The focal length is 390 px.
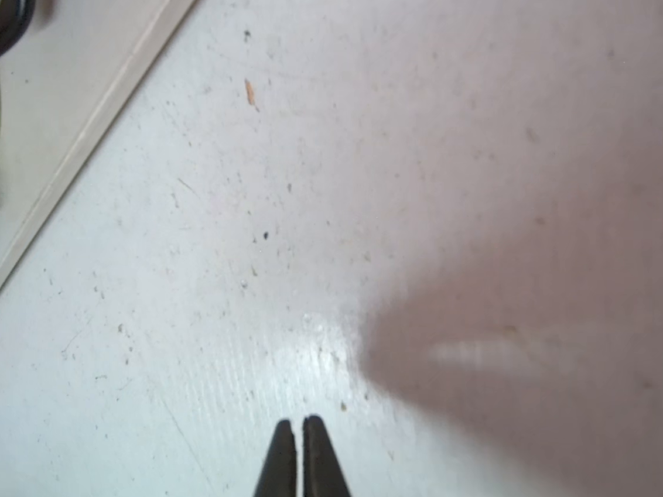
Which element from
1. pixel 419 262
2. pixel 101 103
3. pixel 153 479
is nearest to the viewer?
pixel 419 262

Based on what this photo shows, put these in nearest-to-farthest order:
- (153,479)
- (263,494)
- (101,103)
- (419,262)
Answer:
1. (263,494)
2. (419,262)
3. (101,103)
4. (153,479)

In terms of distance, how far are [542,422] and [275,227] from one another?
74 millimetres

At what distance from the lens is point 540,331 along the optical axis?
8.6 cm

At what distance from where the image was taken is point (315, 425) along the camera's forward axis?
0.297 feet

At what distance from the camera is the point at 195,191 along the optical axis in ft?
0.395

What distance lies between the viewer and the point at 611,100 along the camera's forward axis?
0.237ft

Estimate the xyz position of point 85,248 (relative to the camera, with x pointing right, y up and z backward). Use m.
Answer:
(-0.103, 0.000, -0.156)

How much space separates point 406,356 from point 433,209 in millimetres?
35

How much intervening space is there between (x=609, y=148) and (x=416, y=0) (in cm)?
4.5

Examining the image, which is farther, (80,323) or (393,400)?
(80,323)

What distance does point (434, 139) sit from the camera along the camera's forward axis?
86mm

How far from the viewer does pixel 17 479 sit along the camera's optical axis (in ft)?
0.823

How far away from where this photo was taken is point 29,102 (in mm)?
150

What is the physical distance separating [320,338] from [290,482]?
40 millimetres

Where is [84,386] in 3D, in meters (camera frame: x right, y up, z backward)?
(-0.118, -0.061, -0.181)

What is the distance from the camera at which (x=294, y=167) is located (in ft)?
0.336

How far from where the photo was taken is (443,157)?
0.086 m

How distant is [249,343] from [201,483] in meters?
0.067

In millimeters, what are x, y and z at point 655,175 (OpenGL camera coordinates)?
(55, 12, -73)

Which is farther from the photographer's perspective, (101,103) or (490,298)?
(101,103)

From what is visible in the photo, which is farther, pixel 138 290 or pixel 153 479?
pixel 153 479

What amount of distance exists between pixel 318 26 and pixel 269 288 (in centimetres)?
6.8
